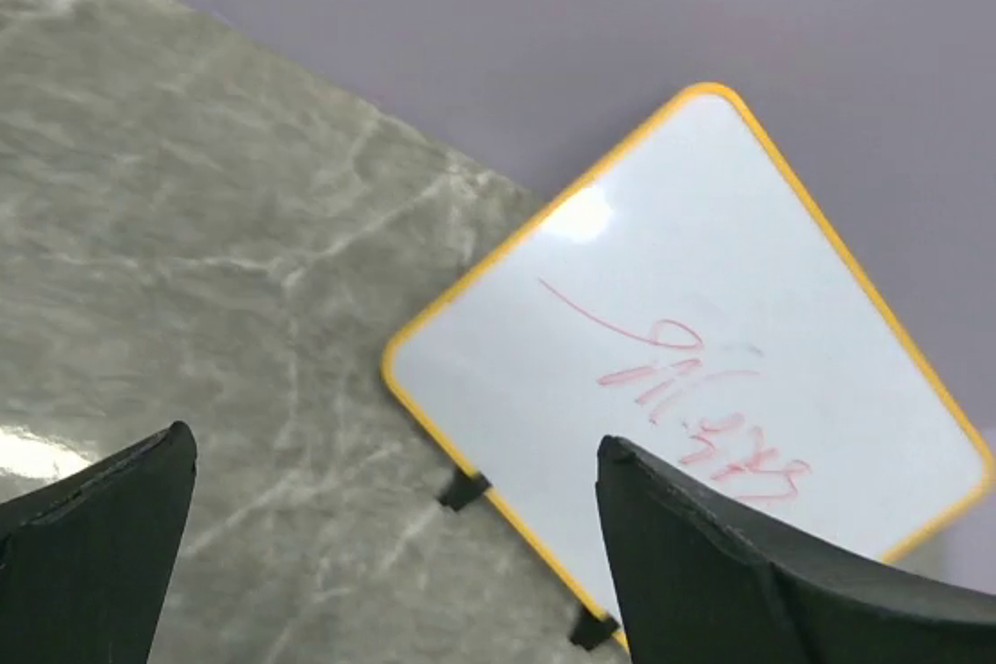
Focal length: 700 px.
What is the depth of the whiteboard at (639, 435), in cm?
45.5
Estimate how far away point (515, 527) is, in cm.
48.6
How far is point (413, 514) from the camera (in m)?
0.48
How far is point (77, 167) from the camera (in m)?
0.41
